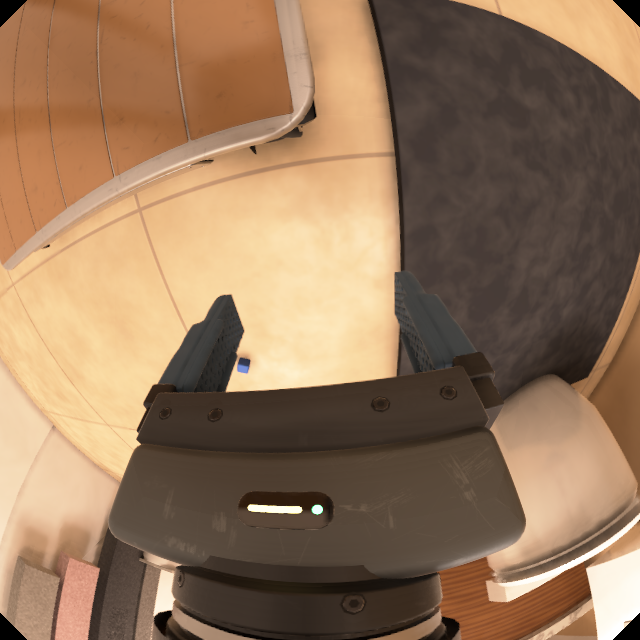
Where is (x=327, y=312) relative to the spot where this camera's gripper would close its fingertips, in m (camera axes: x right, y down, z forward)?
(0.016, -0.002, 0.268)

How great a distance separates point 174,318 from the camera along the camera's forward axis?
0.427 m

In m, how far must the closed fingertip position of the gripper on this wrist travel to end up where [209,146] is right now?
0.158

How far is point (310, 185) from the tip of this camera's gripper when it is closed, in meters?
0.229

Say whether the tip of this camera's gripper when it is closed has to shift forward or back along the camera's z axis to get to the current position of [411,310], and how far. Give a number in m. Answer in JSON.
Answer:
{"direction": "back", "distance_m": 0.044}

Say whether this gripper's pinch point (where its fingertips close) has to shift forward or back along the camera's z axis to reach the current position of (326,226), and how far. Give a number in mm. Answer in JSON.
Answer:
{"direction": "forward", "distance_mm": 190}

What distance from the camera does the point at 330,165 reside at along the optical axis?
29.6 cm

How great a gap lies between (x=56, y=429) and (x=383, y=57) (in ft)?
6.306

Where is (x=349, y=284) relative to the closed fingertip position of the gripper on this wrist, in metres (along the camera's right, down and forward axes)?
(0.048, -0.044, 0.239)

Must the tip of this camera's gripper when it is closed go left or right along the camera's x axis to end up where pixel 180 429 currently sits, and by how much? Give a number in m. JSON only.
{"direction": "left", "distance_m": 0.034}

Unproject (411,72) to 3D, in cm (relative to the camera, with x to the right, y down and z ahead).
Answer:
(10.9, -29.5, 19.7)

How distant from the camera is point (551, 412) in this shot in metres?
0.391

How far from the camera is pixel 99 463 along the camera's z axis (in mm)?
1017

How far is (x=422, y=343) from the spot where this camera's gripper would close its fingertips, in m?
0.071

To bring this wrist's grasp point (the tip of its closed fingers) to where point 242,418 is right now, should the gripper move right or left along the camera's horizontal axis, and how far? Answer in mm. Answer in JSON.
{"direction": "left", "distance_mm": 16}

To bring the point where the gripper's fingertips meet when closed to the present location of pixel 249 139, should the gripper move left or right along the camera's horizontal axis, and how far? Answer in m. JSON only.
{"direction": "left", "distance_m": 0.052}

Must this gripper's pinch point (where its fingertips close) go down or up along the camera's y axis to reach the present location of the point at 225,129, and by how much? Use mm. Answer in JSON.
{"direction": "up", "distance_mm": 142}

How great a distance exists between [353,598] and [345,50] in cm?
42.1

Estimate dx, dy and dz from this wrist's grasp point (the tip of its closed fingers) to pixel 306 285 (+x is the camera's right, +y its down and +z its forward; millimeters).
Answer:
(-17, -42, 241)

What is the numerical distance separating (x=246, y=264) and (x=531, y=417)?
26.23 inches
